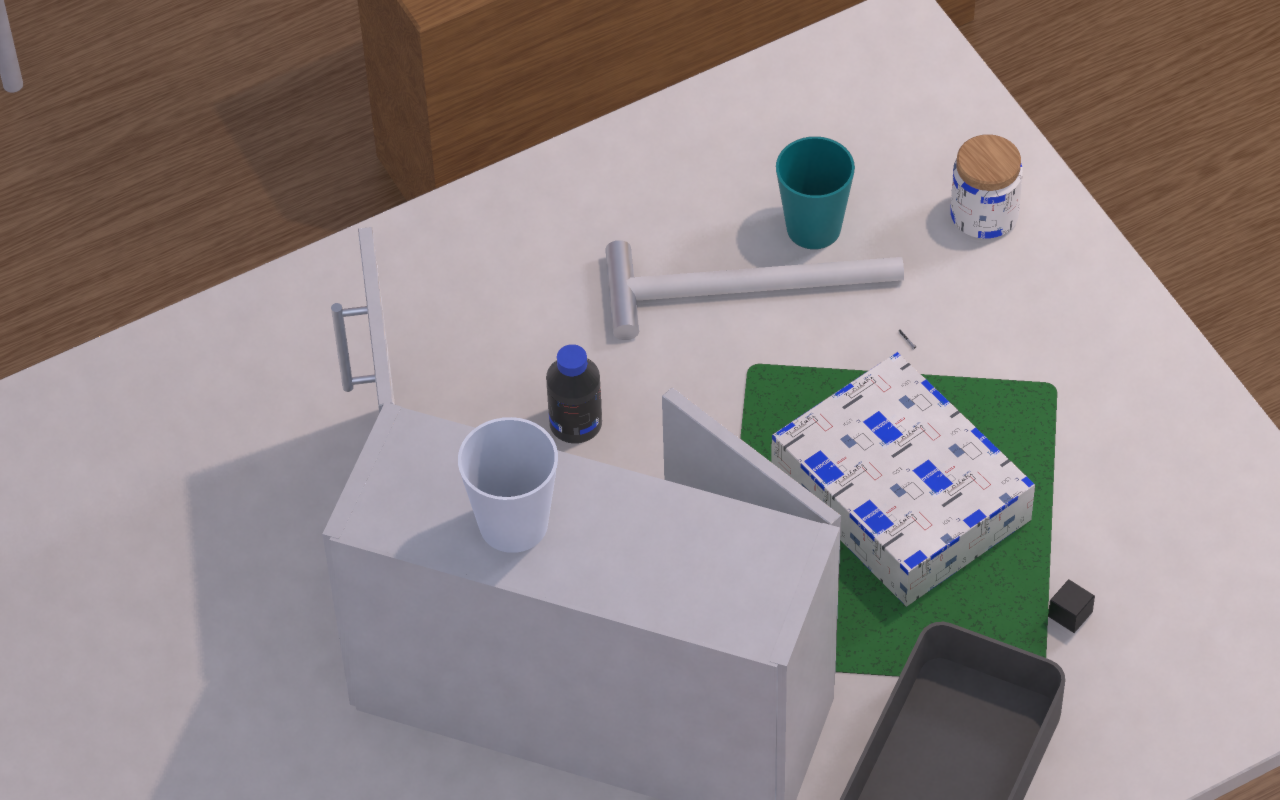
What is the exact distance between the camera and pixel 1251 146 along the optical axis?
530.7 cm

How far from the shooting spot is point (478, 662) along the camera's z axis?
3.575 m

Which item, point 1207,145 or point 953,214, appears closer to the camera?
point 953,214

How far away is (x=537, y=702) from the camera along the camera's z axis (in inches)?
141.63

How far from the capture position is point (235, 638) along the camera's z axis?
3.782m

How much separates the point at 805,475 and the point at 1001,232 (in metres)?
0.398

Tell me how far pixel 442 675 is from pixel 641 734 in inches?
7.78

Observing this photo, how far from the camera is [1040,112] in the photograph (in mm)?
5350

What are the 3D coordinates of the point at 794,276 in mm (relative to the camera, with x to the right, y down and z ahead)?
(160, -128, 3996)

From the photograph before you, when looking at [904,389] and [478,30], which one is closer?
[904,389]

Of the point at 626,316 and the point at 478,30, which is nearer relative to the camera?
the point at 626,316

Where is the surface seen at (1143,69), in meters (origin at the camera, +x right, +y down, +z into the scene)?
(0.703, -0.461, 5.391)

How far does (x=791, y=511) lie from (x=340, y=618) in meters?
0.437

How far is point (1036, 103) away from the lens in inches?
211.01

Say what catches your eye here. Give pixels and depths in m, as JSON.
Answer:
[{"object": "bottle", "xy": [574, 396], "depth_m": 3.844}, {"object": "box", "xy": [905, 477], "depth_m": 3.796}]

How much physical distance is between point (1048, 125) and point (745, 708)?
2.028 m

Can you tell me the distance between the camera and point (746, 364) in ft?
12.995

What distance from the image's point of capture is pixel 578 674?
353.0 cm
